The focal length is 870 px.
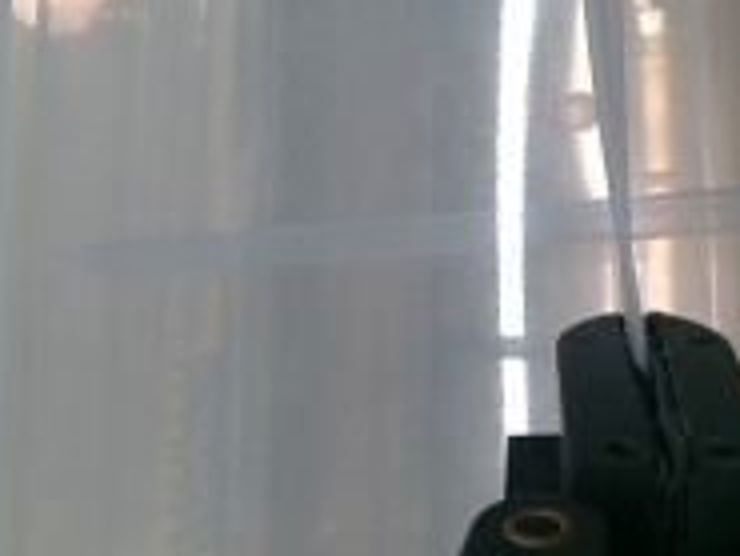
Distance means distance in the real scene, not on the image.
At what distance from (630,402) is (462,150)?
0.742 feet

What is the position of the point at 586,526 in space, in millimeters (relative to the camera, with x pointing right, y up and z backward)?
(18, -21, -71)

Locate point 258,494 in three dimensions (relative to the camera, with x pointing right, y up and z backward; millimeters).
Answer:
(-39, -79, -328)

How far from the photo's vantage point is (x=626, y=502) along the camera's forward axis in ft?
0.252

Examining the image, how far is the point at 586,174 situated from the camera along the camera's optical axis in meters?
0.284

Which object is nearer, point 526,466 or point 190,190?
point 526,466

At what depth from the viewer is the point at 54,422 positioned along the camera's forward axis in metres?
0.377

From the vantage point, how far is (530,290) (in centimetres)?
28.9

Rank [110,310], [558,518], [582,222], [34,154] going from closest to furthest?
[558,518] < [582,222] < [110,310] < [34,154]

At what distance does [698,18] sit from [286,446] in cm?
20.8

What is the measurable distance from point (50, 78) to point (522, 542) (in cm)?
37.6

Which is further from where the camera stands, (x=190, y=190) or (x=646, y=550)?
(x=190, y=190)

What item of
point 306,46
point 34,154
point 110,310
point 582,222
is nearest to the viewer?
point 582,222

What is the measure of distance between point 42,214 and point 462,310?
19.3 cm

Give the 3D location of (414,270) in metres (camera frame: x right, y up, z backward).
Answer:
(0.017, 0.003, -0.309)

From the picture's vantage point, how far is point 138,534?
1.149ft

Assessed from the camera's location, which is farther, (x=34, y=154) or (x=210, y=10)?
(x=34, y=154)

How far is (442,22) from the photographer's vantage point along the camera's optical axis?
12.45 inches

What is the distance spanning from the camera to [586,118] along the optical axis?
0.939ft

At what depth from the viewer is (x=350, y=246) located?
323 mm

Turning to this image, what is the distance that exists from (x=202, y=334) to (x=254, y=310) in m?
0.024

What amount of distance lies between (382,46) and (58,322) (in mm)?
174

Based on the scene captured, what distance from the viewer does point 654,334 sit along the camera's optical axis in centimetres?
11.0
